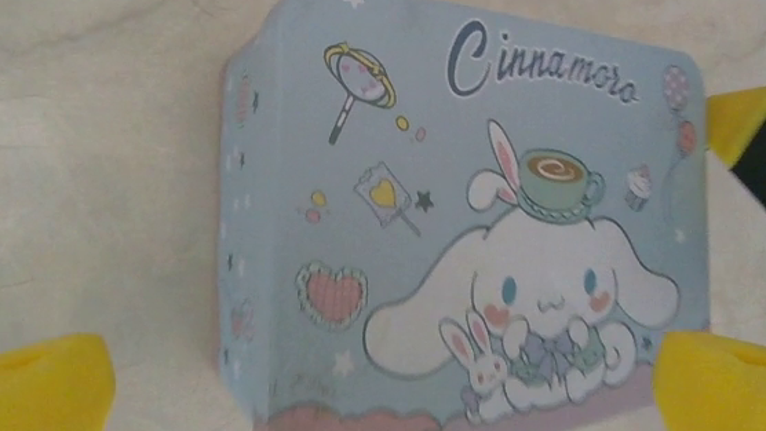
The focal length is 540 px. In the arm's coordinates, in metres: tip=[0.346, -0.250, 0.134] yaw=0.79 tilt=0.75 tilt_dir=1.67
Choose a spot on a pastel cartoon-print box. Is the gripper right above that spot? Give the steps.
Pastel cartoon-print box: pixel (463, 223)
Spot straight below the gripper: (295, 322)
Gap right in the image ≈ 0.049 m
Gap up in the image ≈ 0.022 m
Image right, in the arm's axes = (cos(yaw), sin(yaw)) = (cos(0.79), sin(0.79)) = (0.704, 0.710)
Image up, in the arm's axes = (-sin(yaw), cos(yaw)) = (-0.710, 0.704)
Move = gap right · image right + gap up · image up = 0.049 · (0.704, 0.710) + 0.022 · (-0.710, 0.704) = (0.019, 0.050) m
Target = tip + move = (0.346, -0.250) + (0.019, 0.050) = (0.365, -0.200) m
Distance to move = √(0.019² + 0.050²) = 0.053 m
Lined up (within 0.02 m)? 0.053 ≥ 0.02, so no
